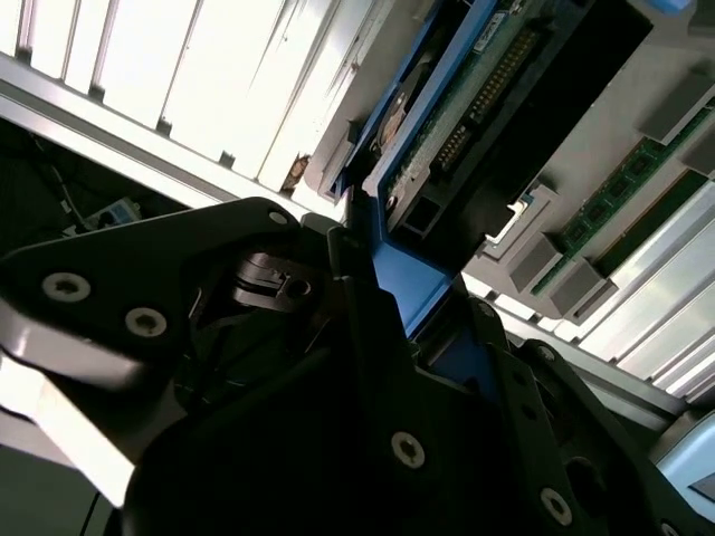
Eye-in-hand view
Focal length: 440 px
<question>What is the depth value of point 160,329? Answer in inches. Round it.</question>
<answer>Point 160,329 sits about 3 inches away.</answer>
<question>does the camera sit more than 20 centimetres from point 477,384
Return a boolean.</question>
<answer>false</answer>
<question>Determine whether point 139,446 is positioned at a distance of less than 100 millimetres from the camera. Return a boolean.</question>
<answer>true</answer>
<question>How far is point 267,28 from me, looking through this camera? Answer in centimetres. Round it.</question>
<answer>Around 23 centimetres.</answer>
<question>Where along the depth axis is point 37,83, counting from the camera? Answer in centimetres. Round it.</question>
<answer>The camera is 25 centimetres from point 37,83.</answer>
